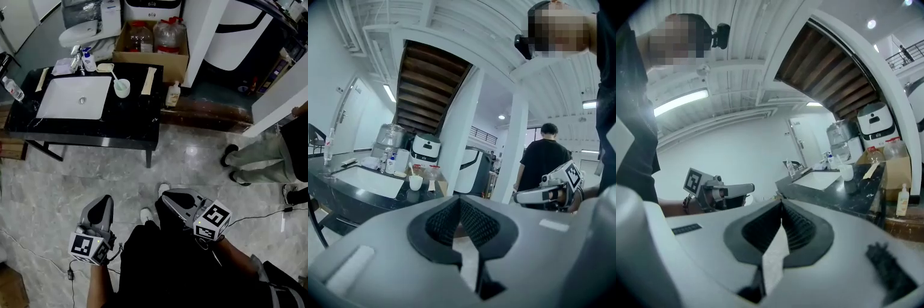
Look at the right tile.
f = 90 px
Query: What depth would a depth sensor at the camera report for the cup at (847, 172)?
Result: It's 0.41 meters away.
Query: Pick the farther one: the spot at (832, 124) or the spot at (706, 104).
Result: The spot at (706, 104) is the more distant one.
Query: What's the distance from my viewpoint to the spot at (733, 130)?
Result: Somewhere near 2.59 meters.
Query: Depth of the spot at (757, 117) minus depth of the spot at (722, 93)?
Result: I'd say 1.18 meters.
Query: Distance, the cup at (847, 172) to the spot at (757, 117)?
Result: Approximately 2.79 meters.
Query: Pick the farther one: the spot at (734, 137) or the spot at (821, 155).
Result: The spot at (821, 155).
